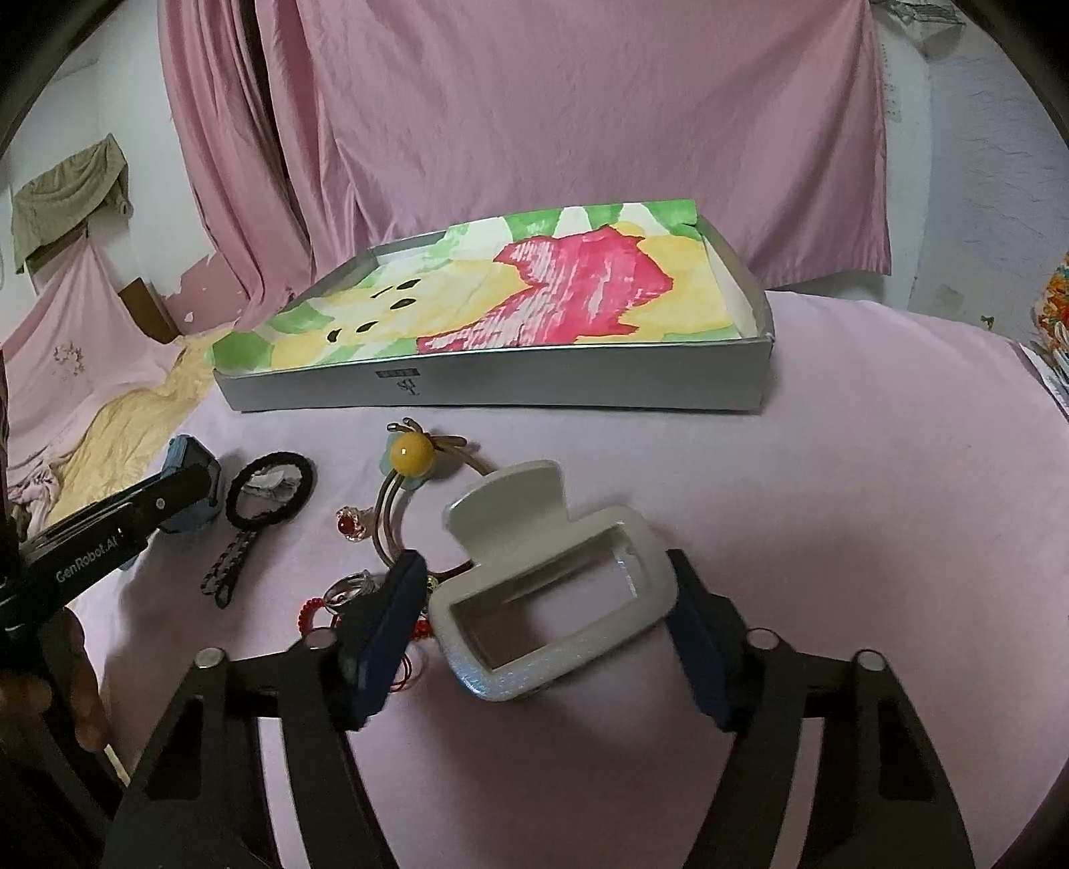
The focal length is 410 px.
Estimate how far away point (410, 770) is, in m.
0.088
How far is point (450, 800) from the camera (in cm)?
8.1
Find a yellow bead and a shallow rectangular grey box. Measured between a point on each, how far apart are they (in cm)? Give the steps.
Yellow bead: pixel (409, 450), depth ≈ 15.4 cm
Shallow rectangular grey box: pixel (688, 375), depth ≈ 15.2 cm
Difference across the image ≈ 11.3 cm
Depth difference = 15.4 - 15.2 = 0.2 cm
Distance = sqrt(difference across the image^2 + depth difference^2) = sqrt(11.3^2 + 0.2^2) = 11.3 cm
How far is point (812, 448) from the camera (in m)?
0.146
